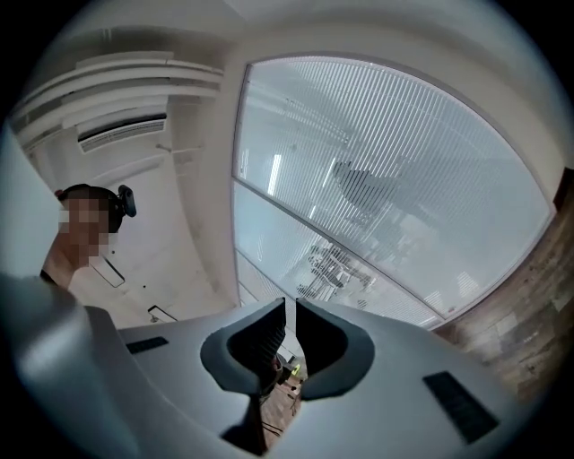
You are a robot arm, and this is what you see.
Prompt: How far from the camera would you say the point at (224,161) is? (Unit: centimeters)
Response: 118.4

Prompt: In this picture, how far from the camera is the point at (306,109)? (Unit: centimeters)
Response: 61.5

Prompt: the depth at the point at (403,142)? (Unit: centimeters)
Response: 44.5

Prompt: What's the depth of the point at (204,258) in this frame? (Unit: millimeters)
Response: 2277

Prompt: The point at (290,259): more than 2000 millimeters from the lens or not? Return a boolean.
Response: False

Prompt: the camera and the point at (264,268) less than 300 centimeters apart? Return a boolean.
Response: True

